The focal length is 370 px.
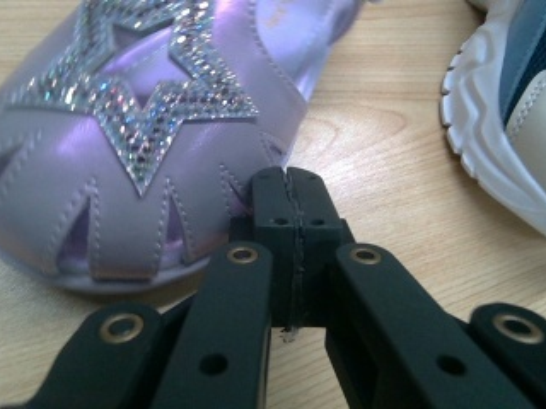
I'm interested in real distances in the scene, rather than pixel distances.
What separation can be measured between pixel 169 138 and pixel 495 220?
14.5 centimetres

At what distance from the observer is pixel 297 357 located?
0.379 feet

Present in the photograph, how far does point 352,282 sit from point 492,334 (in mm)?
23

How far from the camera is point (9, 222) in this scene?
0.079 m

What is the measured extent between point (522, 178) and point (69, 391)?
15.6 centimetres

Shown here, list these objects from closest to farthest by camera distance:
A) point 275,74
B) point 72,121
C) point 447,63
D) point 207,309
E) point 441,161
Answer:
point 207,309
point 72,121
point 275,74
point 441,161
point 447,63

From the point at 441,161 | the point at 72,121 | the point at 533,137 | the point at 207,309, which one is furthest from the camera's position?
the point at 441,161

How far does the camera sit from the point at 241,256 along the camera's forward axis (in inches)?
3.08

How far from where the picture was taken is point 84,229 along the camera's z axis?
0.083 metres

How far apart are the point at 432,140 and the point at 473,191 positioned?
1.13 inches

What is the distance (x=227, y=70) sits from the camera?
98 mm

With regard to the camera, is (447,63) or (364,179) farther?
(447,63)

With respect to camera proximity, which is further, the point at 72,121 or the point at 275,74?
the point at 275,74

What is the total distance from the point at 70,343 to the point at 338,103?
134 millimetres

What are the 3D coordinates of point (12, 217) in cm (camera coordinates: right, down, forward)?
(-5.7, 0.3, 7.9)

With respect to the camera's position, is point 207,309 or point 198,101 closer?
point 207,309

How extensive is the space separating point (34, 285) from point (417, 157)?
148 mm

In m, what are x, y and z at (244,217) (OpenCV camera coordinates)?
(-0.007, 0.003, 0.096)

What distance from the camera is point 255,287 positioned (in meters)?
0.066

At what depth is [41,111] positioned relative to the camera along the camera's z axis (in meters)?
0.080

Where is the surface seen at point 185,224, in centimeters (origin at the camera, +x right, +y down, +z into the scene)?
(-2.3, 0.5, 9.5)

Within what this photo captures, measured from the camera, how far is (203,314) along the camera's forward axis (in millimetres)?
60

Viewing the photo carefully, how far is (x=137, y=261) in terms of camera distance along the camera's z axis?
9.1 cm
